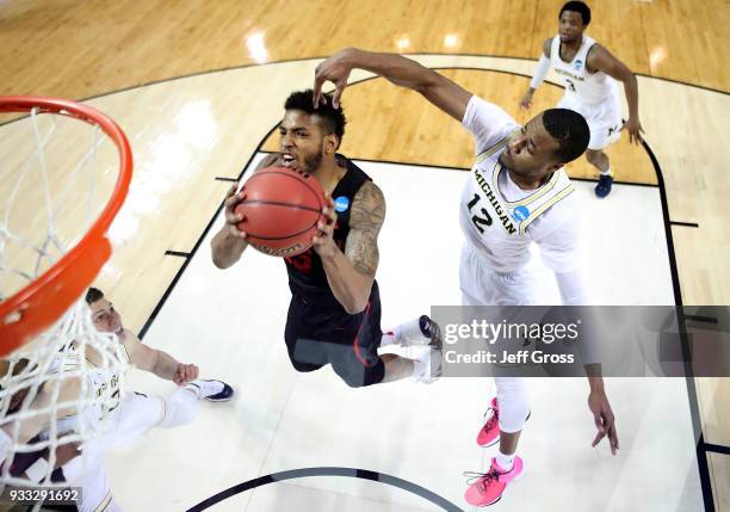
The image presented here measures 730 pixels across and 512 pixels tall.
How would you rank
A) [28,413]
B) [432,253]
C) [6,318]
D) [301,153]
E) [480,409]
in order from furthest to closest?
[432,253], [480,409], [301,153], [28,413], [6,318]

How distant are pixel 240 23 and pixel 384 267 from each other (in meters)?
4.46

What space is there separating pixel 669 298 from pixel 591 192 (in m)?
1.04

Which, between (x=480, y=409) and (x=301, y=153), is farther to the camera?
(x=480, y=409)

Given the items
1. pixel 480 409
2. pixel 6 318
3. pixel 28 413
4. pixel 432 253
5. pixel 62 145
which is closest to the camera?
pixel 6 318

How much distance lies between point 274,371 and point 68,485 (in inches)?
46.7

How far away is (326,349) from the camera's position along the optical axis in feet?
8.79

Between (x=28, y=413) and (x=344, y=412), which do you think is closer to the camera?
(x=28, y=413)

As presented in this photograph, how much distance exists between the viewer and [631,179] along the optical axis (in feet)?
14.2

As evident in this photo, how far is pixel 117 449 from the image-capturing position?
2.95m

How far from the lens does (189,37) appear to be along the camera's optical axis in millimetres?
6586

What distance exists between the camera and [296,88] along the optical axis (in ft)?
18.1

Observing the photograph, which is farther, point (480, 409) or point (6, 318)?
point (480, 409)

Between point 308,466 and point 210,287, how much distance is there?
142 centimetres

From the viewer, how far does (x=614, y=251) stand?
381cm

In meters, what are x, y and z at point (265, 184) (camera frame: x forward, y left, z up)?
(2.06, 0.35, 0.25)

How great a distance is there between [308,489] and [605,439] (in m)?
1.48

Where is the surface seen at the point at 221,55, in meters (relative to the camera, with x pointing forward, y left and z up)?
(6.20, 1.53, 2.13)

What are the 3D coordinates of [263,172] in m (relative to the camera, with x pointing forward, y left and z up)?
(2.11, 0.37, 0.30)

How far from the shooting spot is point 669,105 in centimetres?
504

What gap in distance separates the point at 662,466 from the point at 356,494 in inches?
57.5

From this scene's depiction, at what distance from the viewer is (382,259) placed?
3842 mm

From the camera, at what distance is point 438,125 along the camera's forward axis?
16.3 feet
